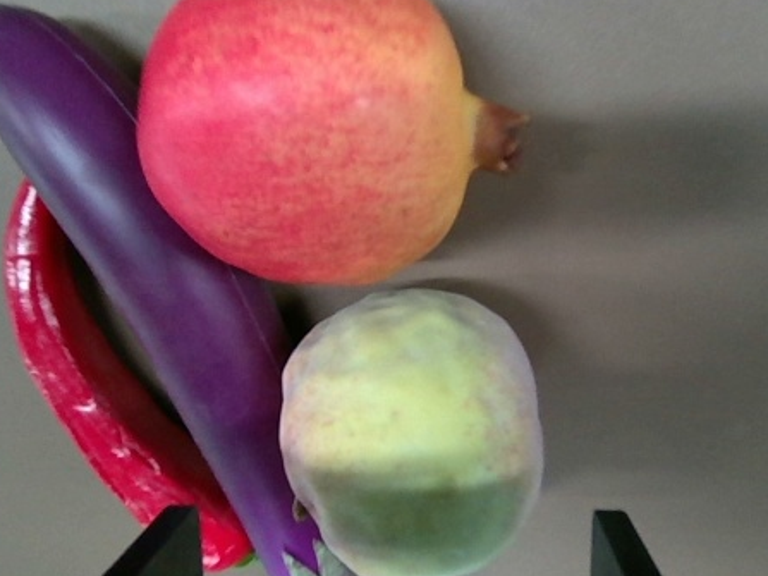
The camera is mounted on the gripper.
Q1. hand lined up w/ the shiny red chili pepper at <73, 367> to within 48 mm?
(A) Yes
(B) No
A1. B

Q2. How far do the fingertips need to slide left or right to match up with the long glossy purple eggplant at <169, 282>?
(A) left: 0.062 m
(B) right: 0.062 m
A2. A

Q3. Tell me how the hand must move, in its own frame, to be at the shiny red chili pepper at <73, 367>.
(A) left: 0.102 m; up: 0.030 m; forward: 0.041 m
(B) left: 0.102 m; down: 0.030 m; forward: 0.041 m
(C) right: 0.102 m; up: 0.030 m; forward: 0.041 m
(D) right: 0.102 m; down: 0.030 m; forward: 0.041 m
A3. A

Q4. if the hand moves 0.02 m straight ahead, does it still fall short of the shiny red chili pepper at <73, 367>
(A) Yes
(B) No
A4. A

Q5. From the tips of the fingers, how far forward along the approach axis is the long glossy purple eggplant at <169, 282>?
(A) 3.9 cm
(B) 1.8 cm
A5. B

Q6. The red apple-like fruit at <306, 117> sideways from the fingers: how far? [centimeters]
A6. Left: 1.5 cm

